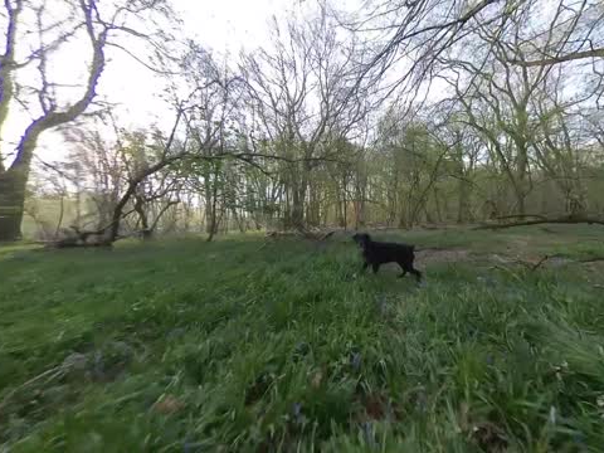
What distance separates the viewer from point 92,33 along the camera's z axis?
13.4 meters

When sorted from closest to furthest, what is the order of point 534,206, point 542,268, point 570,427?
point 570,427, point 542,268, point 534,206

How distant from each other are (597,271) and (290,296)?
5.25 meters

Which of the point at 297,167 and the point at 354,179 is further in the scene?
the point at 354,179

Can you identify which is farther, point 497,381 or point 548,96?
point 548,96

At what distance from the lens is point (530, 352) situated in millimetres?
1946

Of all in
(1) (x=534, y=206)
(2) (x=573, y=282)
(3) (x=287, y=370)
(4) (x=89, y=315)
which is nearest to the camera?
(3) (x=287, y=370)

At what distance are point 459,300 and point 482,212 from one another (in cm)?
2845

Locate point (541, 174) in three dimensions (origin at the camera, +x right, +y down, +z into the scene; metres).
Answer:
(18.60, -4.04, 25.21)

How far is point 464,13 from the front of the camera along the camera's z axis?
6029 mm

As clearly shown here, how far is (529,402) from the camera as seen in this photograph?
4.90ft

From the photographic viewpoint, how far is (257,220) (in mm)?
19101

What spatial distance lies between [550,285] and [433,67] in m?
4.47

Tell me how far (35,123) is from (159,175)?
439 cm

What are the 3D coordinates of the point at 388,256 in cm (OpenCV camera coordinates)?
(138, 47, 532)

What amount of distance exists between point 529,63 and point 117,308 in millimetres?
10071

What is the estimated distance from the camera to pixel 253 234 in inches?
787

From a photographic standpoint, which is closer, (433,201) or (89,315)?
(89,315)

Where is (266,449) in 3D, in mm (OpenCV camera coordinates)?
(-151, 973, 1506)

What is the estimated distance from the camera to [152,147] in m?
16.8

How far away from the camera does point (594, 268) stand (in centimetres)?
556

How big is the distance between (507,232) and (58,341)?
15835mm

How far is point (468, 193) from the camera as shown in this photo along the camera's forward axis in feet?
86.9
